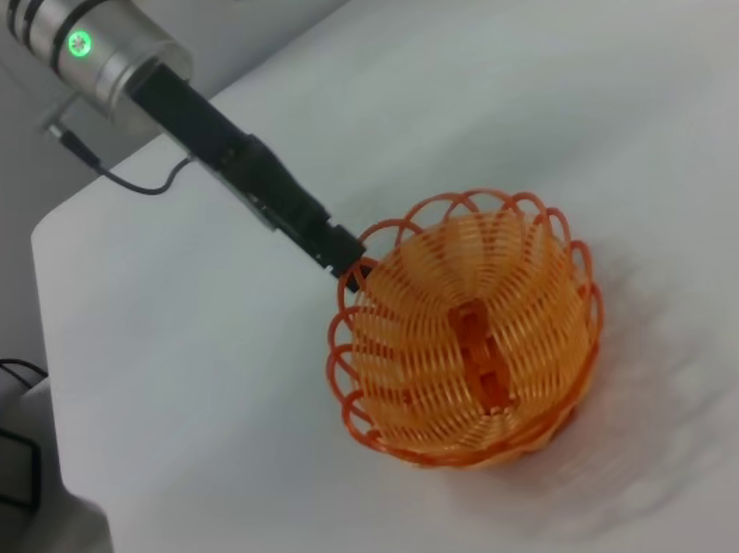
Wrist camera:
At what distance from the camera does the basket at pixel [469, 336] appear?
roughly 419mm

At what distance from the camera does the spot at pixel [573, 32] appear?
roughly 597mm

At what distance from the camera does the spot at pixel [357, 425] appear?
roughly 417mm

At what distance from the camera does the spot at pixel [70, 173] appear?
roughly 1097mm

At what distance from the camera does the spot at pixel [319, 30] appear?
roughly 843mm

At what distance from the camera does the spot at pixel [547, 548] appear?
roughly 328mm

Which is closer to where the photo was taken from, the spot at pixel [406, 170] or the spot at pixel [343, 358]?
the spot at pixel [343, 358]

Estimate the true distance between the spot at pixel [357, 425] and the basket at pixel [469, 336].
roughly 71mm

